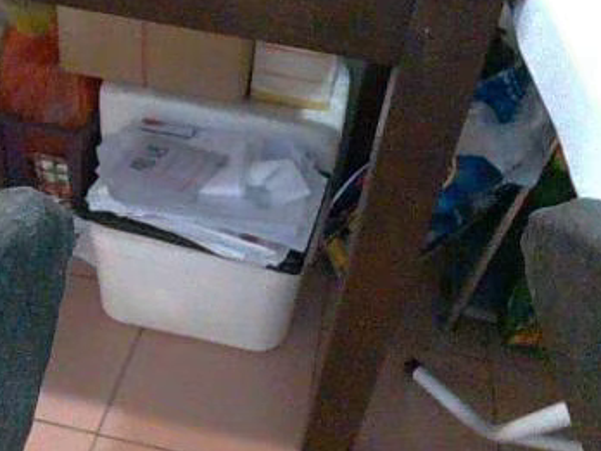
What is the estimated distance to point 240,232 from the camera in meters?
0.93

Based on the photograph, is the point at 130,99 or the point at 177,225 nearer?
the point at 177,225

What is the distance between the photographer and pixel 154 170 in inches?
38.74

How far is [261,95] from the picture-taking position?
1.12m

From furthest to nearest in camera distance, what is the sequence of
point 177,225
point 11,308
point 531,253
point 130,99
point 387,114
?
point 130,99
point 177,225
point 387,114
point 531,253
point 11,308

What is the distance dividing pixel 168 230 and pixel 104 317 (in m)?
0.25

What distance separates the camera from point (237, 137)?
1.06 m

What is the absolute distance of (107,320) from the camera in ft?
3.63

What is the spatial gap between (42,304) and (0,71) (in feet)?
3.91

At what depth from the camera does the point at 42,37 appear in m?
1.12

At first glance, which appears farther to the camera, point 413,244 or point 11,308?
point 413,244

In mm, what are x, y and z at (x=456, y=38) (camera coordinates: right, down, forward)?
(115, -139, 525)

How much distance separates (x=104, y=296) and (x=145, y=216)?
0.681 feet

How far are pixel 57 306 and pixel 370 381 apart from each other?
72.8 cm

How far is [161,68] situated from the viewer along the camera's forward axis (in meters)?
1.07

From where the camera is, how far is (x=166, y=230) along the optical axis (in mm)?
946

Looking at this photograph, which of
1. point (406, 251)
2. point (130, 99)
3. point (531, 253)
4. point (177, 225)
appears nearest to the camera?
point (531, 253)

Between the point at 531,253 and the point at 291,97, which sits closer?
the point at 531,253

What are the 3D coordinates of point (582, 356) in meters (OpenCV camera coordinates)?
(0.035, 0.016, 0.091)

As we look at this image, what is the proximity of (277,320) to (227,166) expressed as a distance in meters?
0.24

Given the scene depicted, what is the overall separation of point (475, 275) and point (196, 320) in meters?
0.42

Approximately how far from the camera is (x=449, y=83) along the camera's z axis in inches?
21.63

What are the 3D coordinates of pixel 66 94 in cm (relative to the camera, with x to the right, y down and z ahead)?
(-38.8, -21.8, 114.8)
